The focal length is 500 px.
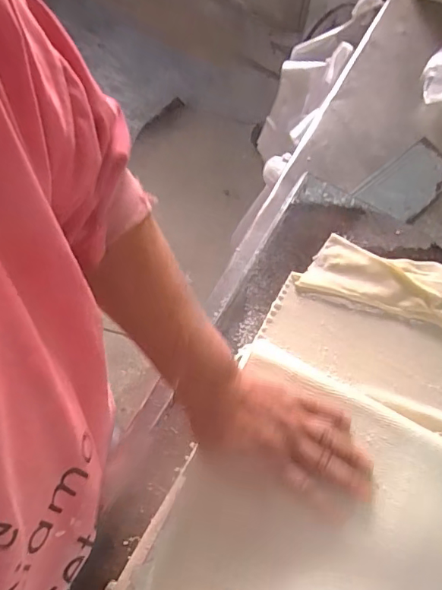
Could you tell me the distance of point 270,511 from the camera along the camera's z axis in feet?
1.296

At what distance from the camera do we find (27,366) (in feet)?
0.666

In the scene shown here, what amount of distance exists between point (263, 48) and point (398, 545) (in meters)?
1.703

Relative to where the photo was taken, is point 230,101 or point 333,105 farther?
point 230,101

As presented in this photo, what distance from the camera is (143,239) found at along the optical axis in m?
0.367

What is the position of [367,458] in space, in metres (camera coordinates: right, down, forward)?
(0.128, 0.142, 0.416)

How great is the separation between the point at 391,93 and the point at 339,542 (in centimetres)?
56.7

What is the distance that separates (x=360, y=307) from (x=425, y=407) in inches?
4.87

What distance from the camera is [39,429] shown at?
213 millimetres

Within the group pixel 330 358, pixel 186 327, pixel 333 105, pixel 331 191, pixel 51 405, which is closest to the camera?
pixel 51 405

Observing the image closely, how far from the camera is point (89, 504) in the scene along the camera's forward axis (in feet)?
0.809

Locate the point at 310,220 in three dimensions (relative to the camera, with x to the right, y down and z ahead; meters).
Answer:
(0.104, -0.084, 0.574)

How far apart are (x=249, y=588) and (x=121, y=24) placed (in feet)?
5.674

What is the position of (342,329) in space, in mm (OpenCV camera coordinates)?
(131, 38, 523)

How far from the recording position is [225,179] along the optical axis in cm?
153.2

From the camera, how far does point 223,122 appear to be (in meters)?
1.581

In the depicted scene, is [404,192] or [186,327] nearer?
[186,327]

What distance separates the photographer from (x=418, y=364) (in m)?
0.515

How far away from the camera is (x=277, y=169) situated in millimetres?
665

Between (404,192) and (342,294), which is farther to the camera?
(404,192)

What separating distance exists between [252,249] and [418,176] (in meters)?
0.233

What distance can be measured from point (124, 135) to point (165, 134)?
4.307 ft

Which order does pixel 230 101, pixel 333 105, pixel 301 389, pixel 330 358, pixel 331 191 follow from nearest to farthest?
pixel 301 389, pixel 330 358, pixel 331 191, pixel 333 105, pixel 230 101
